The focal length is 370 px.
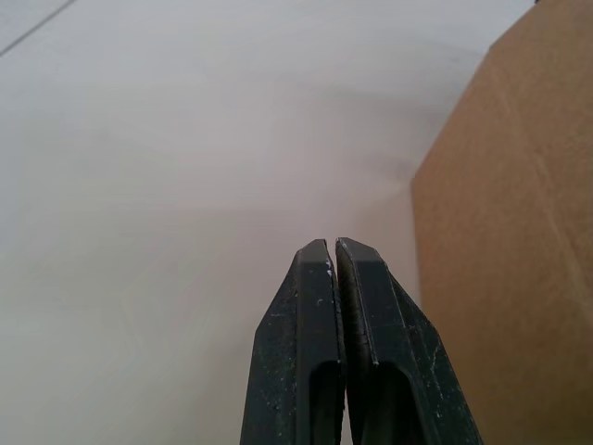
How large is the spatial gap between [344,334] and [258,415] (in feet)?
0.073

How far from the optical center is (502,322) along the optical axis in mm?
83

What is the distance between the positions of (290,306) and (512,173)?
0.068m

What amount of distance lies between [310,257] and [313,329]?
20 mm

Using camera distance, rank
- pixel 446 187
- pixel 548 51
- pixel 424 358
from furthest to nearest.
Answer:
pixel 446 187 > pixel 548 51 > pixel 424 358

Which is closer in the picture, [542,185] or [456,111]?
[542,185]

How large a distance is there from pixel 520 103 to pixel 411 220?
6.4 centimetres

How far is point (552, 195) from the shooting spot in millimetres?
78

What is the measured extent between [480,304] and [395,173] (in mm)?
83

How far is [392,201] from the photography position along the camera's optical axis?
0.156 m

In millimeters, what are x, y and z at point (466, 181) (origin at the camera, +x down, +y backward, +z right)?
(-13, -117, 55)

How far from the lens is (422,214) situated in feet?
0.486

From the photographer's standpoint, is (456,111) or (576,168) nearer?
(576,168)

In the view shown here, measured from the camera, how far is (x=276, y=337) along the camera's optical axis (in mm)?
63

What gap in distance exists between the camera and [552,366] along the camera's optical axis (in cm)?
6.8

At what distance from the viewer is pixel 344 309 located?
7.1 cm

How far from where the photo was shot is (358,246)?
0.275 feet

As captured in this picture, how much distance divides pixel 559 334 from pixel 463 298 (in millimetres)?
34

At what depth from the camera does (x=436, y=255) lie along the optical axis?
12.8 cm

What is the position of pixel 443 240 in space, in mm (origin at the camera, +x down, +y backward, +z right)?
(7, -125, 50)

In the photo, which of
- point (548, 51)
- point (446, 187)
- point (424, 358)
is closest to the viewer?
point (424, 358)

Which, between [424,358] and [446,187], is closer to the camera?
[424,358]

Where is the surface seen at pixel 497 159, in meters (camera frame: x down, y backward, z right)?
(-0.017, -0.101, 0.056)
